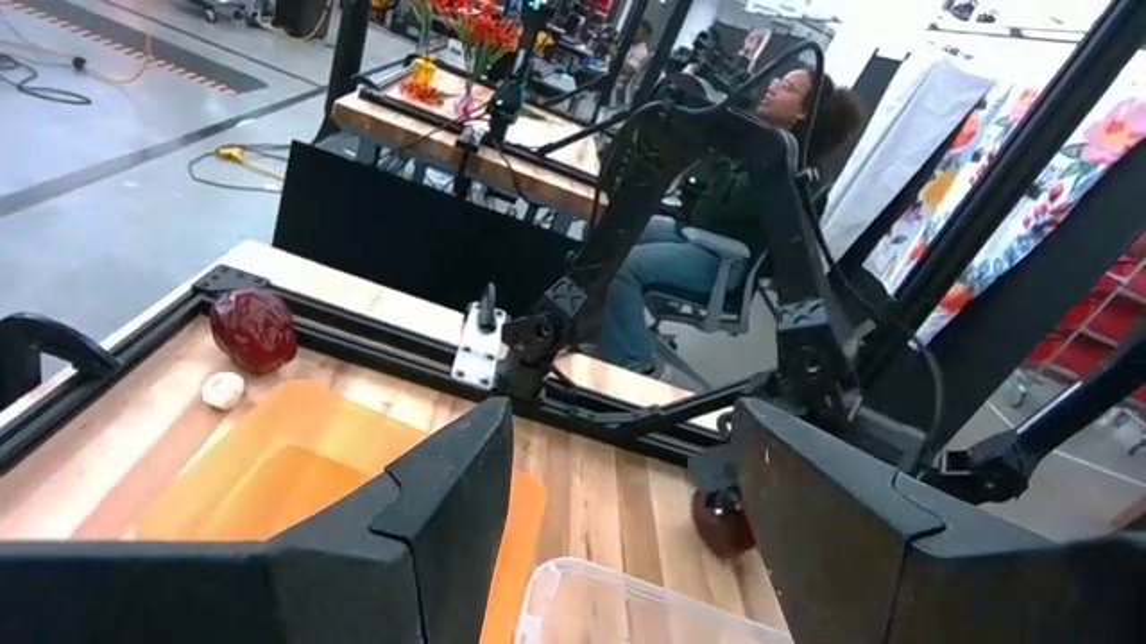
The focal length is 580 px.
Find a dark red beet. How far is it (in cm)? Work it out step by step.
Pixel: (253, 322)
Edge pixels: (240, 290), (267, 372)
Span in pixels = √((267 − 240)² + (372 − 290)²) = 86 px
Actual span ≈ 8.6 cm
Distance = focal length × actual span ÷ span in pixels = 580 × 8.6 ÷ 86 = 58.0 cm
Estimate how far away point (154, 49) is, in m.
3.667
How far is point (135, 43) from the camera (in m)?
3.588
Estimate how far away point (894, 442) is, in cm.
48.3
